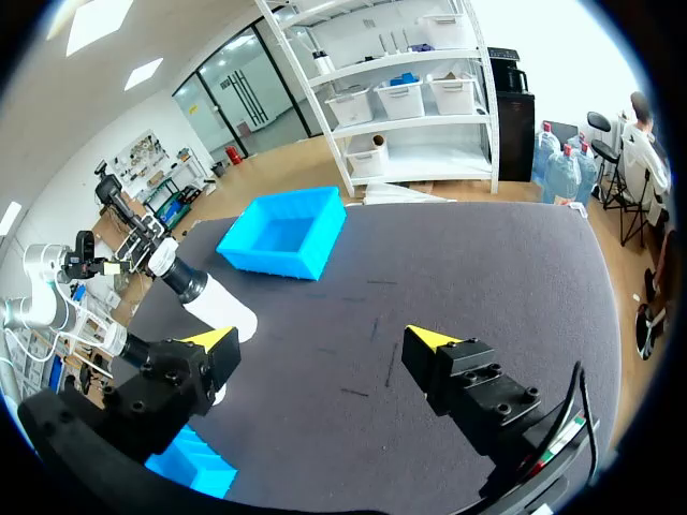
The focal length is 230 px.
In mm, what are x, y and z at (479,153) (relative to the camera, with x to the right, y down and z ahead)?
(1079, -709, 1286)

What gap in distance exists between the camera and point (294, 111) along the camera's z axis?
3364 millimetres

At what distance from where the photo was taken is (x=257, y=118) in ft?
12.053

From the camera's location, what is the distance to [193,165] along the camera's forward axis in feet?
13.476

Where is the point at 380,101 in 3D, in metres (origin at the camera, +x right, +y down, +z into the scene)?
(0.337, -1.025, 1.282)

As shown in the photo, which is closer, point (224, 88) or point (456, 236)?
point (456, 236)

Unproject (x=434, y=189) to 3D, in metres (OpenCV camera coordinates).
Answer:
(0.711, -0.428, 1.416)

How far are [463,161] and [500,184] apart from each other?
31.9 centimetres

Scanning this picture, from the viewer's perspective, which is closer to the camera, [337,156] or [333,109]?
[333,109]

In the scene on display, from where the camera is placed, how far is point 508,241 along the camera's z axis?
276 mm

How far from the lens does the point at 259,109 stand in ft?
11.498

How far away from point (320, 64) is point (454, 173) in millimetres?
1154

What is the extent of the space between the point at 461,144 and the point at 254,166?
3368mm

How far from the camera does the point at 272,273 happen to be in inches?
16.69

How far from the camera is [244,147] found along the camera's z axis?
13.929 feet

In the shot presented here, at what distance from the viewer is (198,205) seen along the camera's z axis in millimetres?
3695

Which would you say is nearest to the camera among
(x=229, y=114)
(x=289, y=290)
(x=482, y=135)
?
(x=289, y=290)

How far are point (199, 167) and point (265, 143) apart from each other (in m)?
1.649

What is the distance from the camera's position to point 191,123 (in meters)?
3.934

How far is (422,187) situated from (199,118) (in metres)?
4.999

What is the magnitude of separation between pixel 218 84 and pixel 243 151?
1664 mm

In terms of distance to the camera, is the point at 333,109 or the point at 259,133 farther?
the point at 259,133

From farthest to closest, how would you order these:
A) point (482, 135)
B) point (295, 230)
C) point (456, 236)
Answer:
1. point (482, 135)
2. point (295, 230)
3. point (456, 236)
